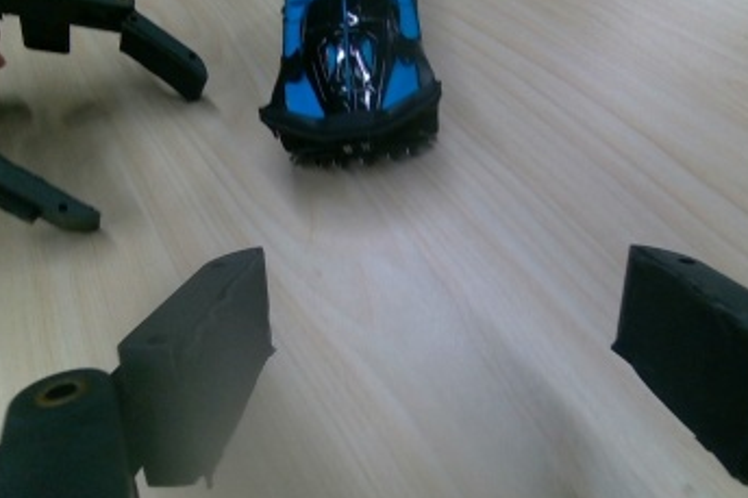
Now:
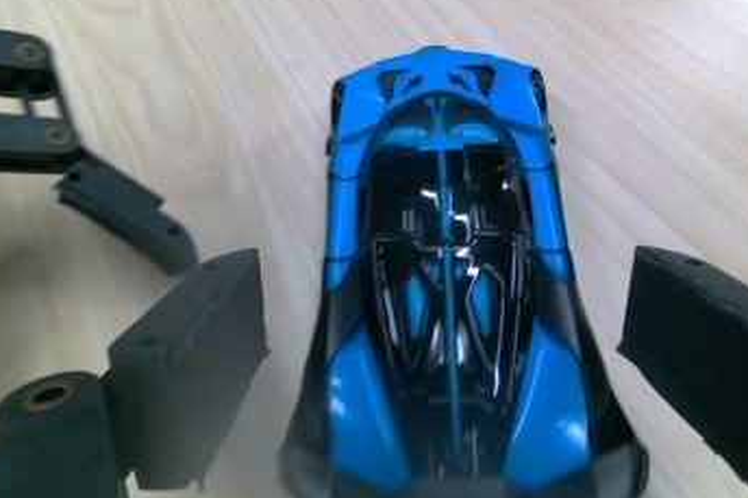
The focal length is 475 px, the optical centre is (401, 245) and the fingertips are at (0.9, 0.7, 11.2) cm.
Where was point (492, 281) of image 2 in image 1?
[372, 37]
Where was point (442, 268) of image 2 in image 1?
[344, 38]
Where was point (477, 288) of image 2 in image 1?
[364, 45]
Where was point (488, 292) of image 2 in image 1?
[370, 47]
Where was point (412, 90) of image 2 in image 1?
out of view
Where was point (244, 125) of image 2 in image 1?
[229, 24]
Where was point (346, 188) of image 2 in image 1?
[294, 25]
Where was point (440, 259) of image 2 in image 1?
[343, 34]
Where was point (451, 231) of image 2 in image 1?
[351, 21]
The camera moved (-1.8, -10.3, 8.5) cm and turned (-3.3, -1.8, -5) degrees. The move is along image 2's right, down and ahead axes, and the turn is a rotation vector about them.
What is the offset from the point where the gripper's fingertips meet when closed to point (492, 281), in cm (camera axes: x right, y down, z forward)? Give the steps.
In image 1: (372, 37)
Lens distortion: small
Corrected for the turn = (372, 37) rotated by (3.3, 1.8, 5) degrees = (406, 3)
Shift in y = 3 - 281 = -278 px
Pixels from centre = 3 - 245 = -242 px
Depth = (focal length * move down - pixels from centre * move ahead) / shift = (475 * (-10.3) - (-242) * 8.5) / (-278) = (-4892.5 - (-2057)) / (-278) = -2835.5 / (-278) = 10.2 cm
Right of the camera = (x - centre x) * depth / focal length = (492 - 401) * 10.2 / 475 = 2.0 cm
Down from the camera = (y - centre y) * depth / focal length = (281 - 245) * 10.2 / 475 = 0.8 cm
Offset = (right, down, depth) - fingertips = (2.0, 0.8, 10.2) - (0.9, 0.7, 11.2) = (1.1, 0.1, -1.0) cm
Would closing now pinch that exact spot? yes
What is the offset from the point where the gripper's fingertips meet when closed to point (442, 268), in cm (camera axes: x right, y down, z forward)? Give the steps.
In image 1: (344, 38)
Lens distortion: small
Corrected for the turn = (344, 38) rotated by (3.3, 1.8, 5) degrees = (378, 2)
Shift in y = 2 - 268 = -266 px
Pixels from centre = 2 - 245 = -243 px
Depth = (focal length * move down - pixels from centre * move ahead) / shift = (475 * (-10.3) - (-243) * 8.5) / (-266) = (-4892.5 - (-2065.5)) / (-266) = -2827 / (-266) = 10.6 cm
Right of the camera = (x - centre x) * depth / focal length = (442 - 401) * 10.6 / 475 = 0.9 cm
Down from the camera = (y - centre y) * depth / focal length = (268 - 245) * 10.6 / 475 = 0.5 cm
Offset = (right, down, depth) - fingertips = (0.9, 0.5, 10.6) - (0.9, 0.7, 11.2) = (0.0, -0.2, -0.6) cm
Would closing now pinch that exact spot? yes
